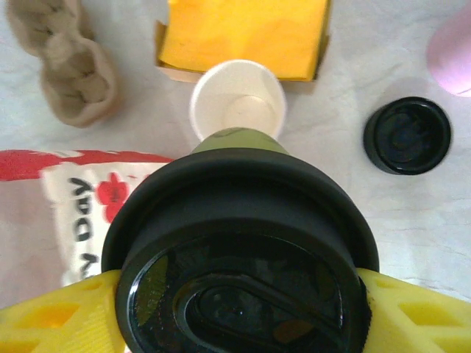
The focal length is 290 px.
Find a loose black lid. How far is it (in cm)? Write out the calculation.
Pixel: (406, 134)
Opposite edges: (407, 97), (407, 174)
Apparent size = 174 − 97 = 77 px
Real size ≈ 8.8 cm
Depth = focal length × real size ÷ apparent size = 290 × 8.8 ÷ 77 = 33.1 cm
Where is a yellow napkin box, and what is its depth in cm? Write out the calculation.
Pixel: (246, 33)
Opposite edges: (156, 40), (327, 40)
Apparent size = 327 − 156 = 171 px
Real size ≈ 21.9 cm
Depth = focal length × real size ÷ apparent size = 290 × 21.9 ÷ 171 = 37.1 cm
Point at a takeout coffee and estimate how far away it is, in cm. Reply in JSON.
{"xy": [243, 221], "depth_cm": 6.8}
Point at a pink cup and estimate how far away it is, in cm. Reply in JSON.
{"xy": [452, 51], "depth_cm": 31.1}
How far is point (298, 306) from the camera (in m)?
0.08
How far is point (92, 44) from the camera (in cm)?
38.2
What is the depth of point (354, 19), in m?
0.38
